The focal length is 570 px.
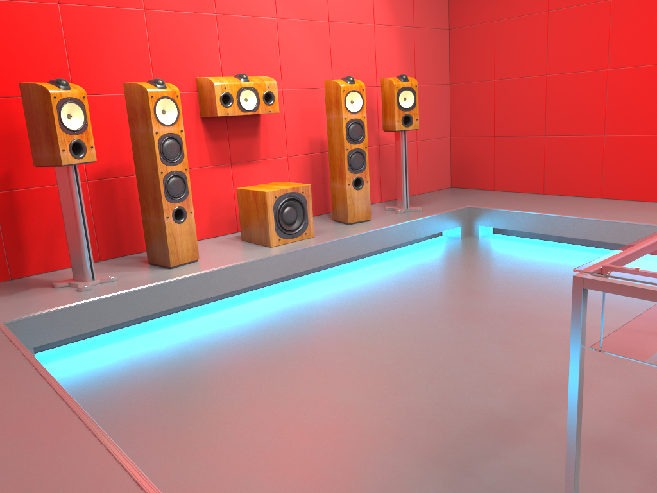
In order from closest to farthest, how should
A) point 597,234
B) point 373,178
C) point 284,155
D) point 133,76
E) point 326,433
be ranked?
point 326,433, point 133,76, point 597,234, point 284,155, point 373,178

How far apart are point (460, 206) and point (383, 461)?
3.18m

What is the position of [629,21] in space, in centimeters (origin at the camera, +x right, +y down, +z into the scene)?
(222, -165, 419)

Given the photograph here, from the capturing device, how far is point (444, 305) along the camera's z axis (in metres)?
3.11

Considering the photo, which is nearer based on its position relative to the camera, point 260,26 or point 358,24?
point 260,26

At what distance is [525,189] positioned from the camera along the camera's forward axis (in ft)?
16.7

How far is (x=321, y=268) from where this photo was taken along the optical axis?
3.95 m

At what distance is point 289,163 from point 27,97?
198 cm

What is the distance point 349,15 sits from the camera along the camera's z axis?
457cm

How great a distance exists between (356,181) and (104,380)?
2369 mm

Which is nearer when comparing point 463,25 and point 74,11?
point 74,11

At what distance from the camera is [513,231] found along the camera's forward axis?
458cm

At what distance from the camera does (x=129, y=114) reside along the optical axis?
317 cm

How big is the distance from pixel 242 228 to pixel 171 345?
1.23m

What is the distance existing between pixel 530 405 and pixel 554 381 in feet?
0.73

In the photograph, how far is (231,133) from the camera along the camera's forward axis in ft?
13.2

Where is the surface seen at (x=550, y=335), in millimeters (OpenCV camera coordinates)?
(1025, 411, 2632)

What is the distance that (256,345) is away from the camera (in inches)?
108

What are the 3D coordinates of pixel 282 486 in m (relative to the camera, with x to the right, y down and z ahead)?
(-0.14, 0.71, 1.68)

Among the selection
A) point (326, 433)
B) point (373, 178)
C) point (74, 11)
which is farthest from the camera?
point (373, 178)

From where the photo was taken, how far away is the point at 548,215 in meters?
4.11

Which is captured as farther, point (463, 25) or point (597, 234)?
point (463, 25)

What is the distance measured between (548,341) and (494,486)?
1103 millimetres
